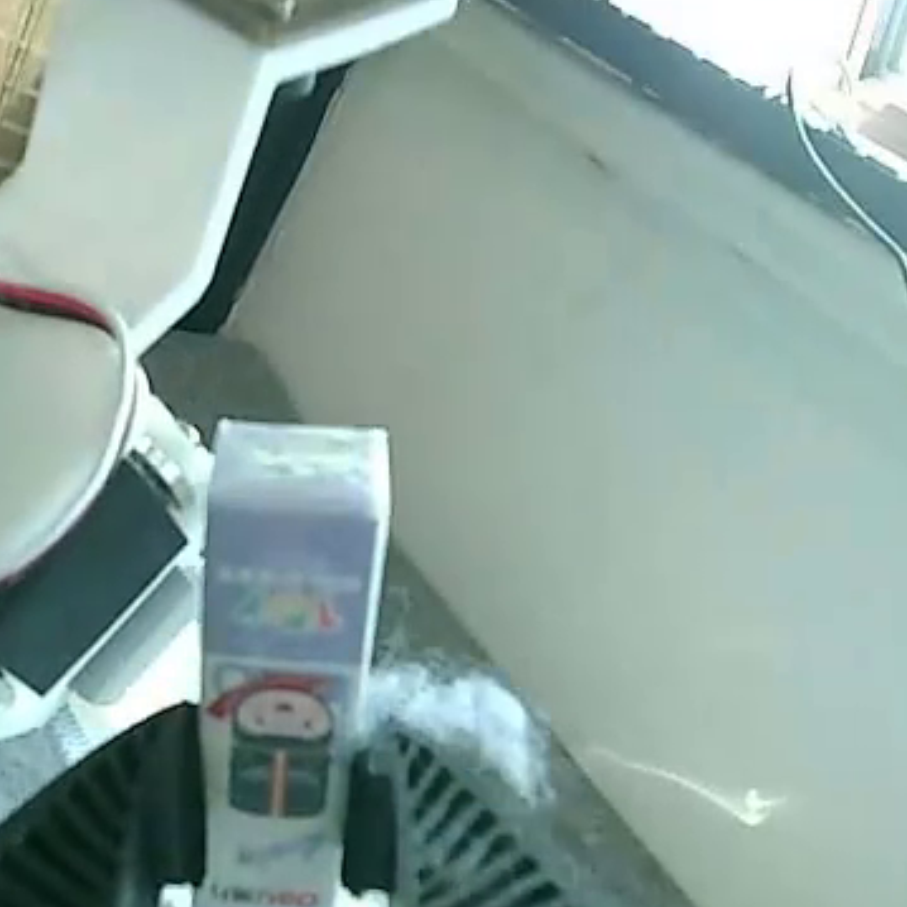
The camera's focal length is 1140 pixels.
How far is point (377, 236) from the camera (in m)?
0.69
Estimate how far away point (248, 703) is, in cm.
11.5
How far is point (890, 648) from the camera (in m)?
0.46
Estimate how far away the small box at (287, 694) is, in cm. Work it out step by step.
True size ≈ 1.6 cm
Opposite edges: (202, 689), (361, 699)
Size in the image = √((361 - 202)² + (699 - 689)²) = 159 px
Distance = focal length · true size / size in the image = 1140 · 1.6 / 159 = 11.5 cm
